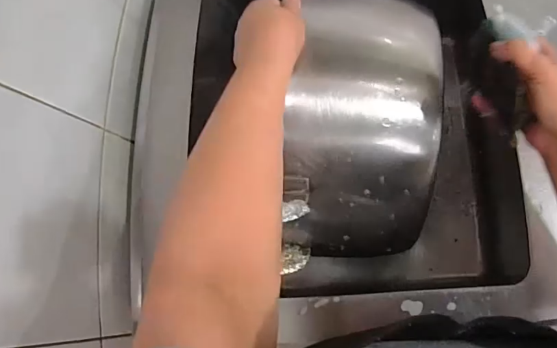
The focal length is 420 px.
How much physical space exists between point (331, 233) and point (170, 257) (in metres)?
0.244

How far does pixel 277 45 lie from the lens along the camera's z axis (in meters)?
0.372

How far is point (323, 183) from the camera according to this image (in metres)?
0.438

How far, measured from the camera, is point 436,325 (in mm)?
191

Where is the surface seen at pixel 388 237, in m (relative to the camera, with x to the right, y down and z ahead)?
(0.128, 0.073, 0.480)

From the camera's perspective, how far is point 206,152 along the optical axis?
31.7 centimetres

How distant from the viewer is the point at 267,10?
1.301 ft

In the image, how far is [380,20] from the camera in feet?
1.475

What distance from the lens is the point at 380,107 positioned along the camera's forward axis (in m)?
0.416

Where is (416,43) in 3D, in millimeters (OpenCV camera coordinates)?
(146, -149, 435)

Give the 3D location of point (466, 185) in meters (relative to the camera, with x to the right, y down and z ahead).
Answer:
(0.331, 0.013, 0.697)

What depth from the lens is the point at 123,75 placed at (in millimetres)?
653

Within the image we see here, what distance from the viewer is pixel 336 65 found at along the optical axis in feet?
1.410
